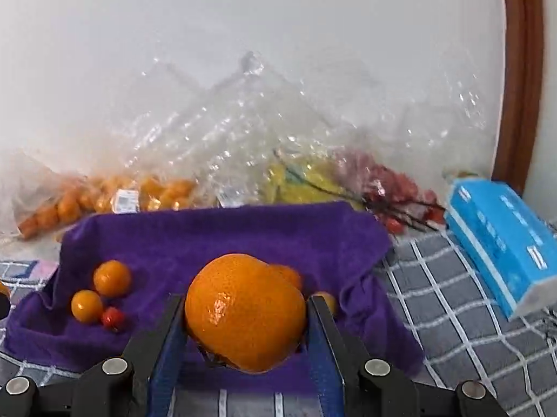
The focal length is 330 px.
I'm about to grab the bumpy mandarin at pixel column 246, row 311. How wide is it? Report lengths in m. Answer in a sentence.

To grasp the bumpy mandarin at pixel column 246, row 311, the gripper must open about 0.040 meters.

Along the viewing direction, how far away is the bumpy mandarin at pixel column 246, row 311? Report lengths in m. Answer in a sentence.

The distance between the lens and the bumpy mandarin at pixel column 246, row 311 is 0.098 meters.

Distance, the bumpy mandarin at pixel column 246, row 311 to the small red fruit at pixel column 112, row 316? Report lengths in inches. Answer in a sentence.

Measured point to point, the bumpy mandarin at pixel column 246, row 311 and the small red fruit at pixel column 112, row 316 are 9.2 inches apart.

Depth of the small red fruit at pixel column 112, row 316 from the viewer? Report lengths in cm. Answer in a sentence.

The distance from the camera to the small red fruit at pixel column 112, row 316 is 28.5 centimeters.

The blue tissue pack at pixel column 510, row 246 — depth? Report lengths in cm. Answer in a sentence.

The estimated depth of the blue tissue pack at pixel column 510, row 246 from the camera is 23.4 centimeters.

